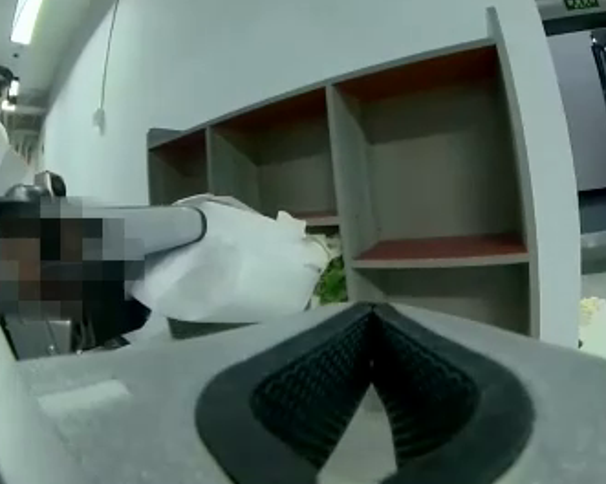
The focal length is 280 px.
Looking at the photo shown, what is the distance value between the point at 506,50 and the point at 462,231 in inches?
11.57

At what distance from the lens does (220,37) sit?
0.677 metres

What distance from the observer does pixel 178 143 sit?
0.671m

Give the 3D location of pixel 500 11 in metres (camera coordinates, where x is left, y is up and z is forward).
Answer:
(-0.313, 0.375, 0.274)

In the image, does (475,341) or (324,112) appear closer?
(475,341)

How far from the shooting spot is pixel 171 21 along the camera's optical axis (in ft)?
2.766

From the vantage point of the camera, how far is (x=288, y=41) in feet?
1.766

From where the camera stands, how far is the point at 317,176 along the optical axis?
1.829 ft

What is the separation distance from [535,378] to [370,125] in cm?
49.0

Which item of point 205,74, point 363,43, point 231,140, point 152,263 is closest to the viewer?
point 152,263

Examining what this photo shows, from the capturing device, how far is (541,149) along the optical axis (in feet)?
0.999

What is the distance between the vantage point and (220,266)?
198 mm

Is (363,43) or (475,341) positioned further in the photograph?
(363,43)

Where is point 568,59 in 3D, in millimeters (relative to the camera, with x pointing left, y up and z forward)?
(-3241, 2155, 1895)

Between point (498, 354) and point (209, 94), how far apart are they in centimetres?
86.6

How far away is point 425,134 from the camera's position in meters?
0.412

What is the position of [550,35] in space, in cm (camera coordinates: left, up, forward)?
(-278.3, 230.3, 175.7)

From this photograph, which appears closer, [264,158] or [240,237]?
[240,237]

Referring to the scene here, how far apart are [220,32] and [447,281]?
868 mm

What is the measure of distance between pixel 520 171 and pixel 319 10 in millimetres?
539

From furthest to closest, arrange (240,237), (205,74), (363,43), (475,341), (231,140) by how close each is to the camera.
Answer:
1. (205,74)
2. (231,140)
3. (363,43)
4. (240,237)
5. (475,341)

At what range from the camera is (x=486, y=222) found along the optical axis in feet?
1.269

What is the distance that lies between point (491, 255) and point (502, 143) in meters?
0.201
